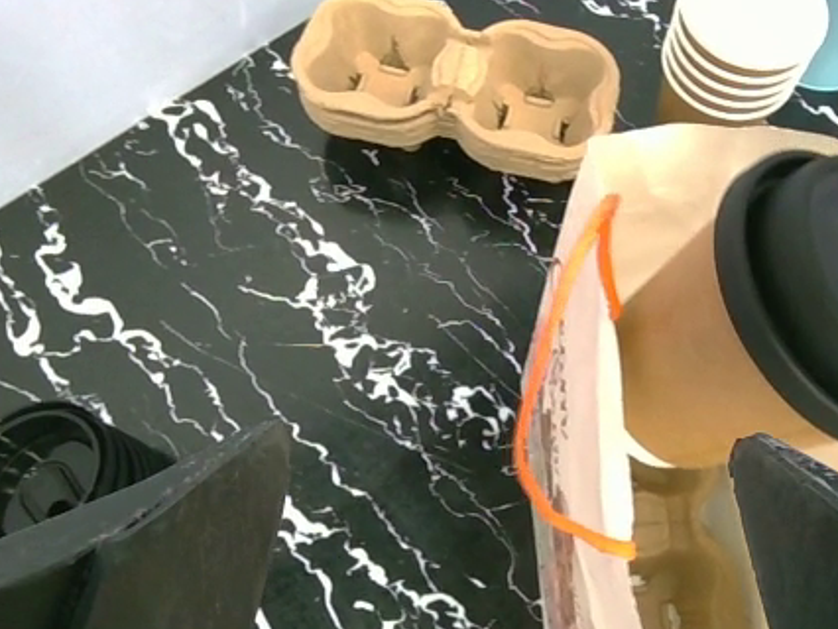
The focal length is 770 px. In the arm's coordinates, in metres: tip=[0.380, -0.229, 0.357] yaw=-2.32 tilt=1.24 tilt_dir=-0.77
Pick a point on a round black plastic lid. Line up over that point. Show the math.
Round black plastic lid: at (52, 457)
Going straight down, the gripper lands at: (486, 587)
Error right in the picture ≈ -0.243 m
Error up in the picture ≈ 0.060 m
Picture right, in the arm's axes = (cos(yaw), sin(yaw)) = (cos(-2.32), sin(-2.32)) = (-0.681, -0.732)
Picture up, in the arm's axes = (-sin(yaw), cos(yaw)) = (0.732, -0.681)
Move = error right × picture right + error up × picture up = -0.243 × (-0.681, -0.732) + 0.060 × (0.732, -0.681) = (0.209, 0.137) m
Target = tip + move = (0.380, -0.229) + (0.209, 0.137) = (0.589, -0.092) m
Distance to move = √(0.209² + 0.137²) = 0.250 m
Lined up to begin with (within 0.02 m)? 0.250 ≥ 0.02, so no
